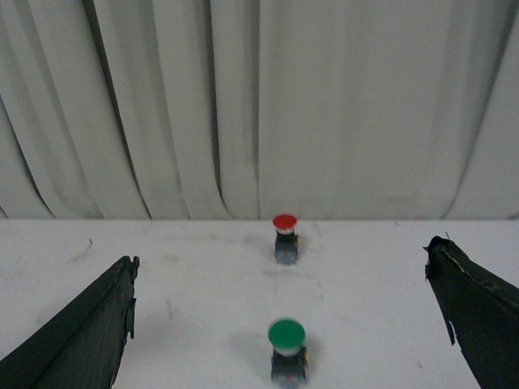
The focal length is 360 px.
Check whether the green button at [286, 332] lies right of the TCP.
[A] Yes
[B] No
[A]
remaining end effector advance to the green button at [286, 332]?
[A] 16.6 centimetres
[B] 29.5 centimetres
[A]
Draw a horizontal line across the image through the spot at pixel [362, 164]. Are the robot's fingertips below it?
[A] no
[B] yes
[B]
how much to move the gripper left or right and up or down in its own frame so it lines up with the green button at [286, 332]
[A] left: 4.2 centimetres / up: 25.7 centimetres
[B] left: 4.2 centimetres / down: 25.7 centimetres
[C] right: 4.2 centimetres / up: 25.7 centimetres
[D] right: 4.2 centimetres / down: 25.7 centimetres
[D]
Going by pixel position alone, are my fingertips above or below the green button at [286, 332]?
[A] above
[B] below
[A]
